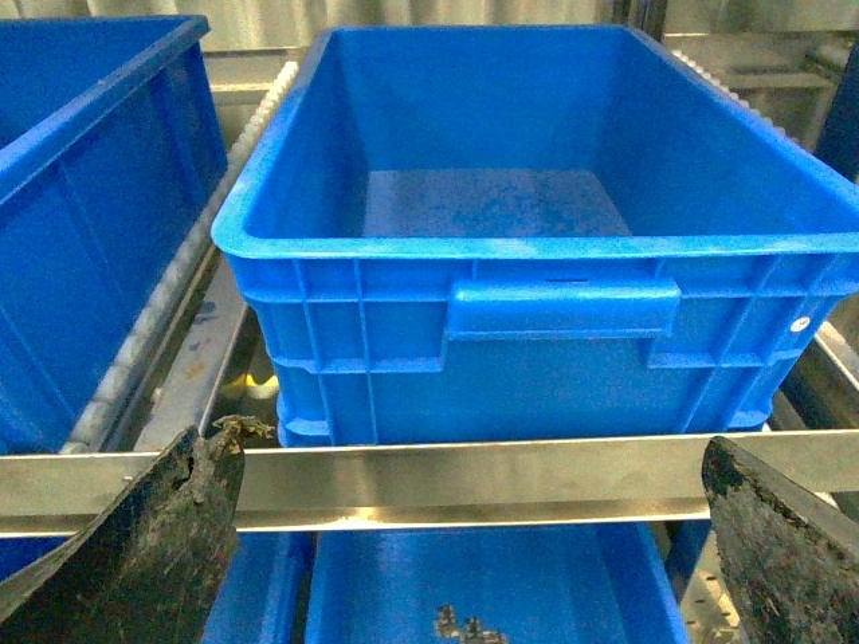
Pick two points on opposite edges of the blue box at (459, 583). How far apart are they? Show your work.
True span ≈ 42.2 cm
Edges: (313, 583), (667, 583)
Apparent span = 667 - 313 = 354 px
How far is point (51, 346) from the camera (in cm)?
34.6
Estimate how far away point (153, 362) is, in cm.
43.4
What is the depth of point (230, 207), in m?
0.27
